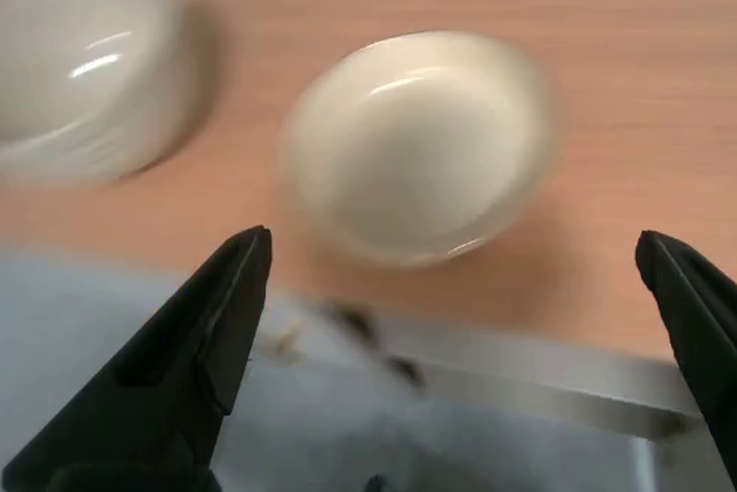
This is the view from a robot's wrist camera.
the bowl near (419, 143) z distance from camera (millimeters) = 280
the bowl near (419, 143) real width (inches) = 5.7
